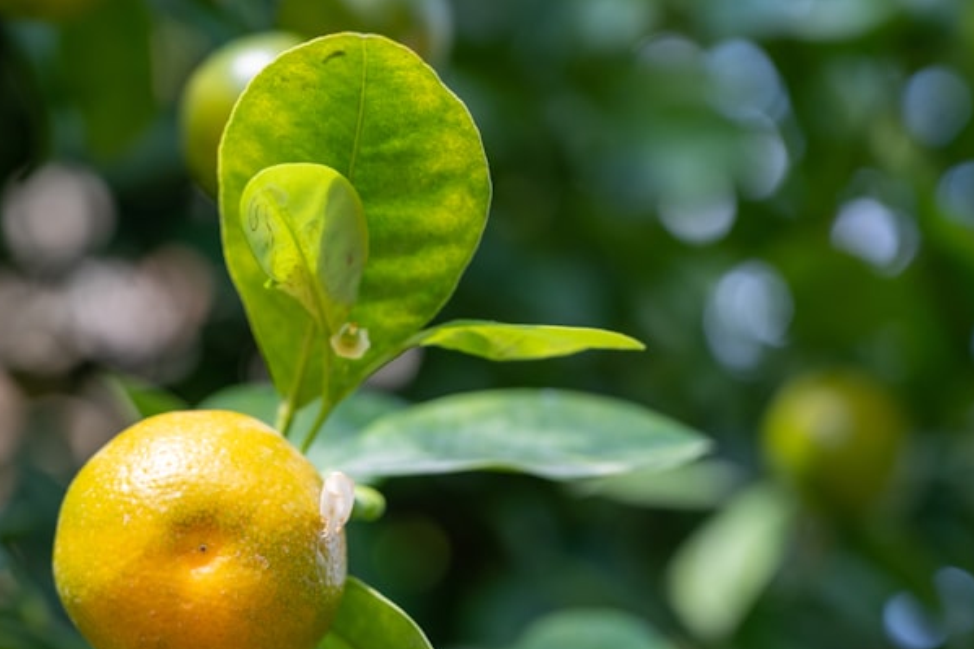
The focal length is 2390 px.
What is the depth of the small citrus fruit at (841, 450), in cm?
54.2
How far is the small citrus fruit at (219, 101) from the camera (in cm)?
38.4
